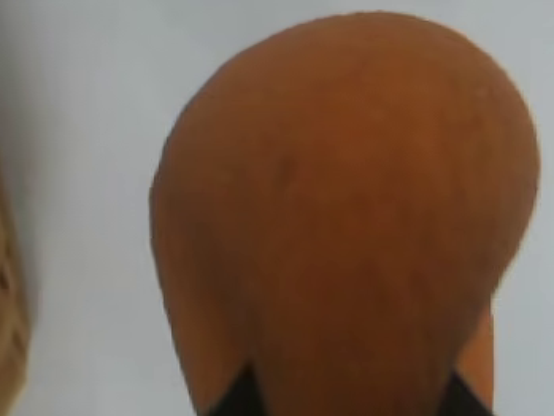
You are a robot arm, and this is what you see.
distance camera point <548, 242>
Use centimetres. 26.1
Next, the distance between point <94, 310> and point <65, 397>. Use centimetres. 4.0
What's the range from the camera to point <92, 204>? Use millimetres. 294
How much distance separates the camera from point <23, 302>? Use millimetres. 296
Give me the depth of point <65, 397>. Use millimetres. 323
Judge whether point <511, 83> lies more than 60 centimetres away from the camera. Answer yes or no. No.
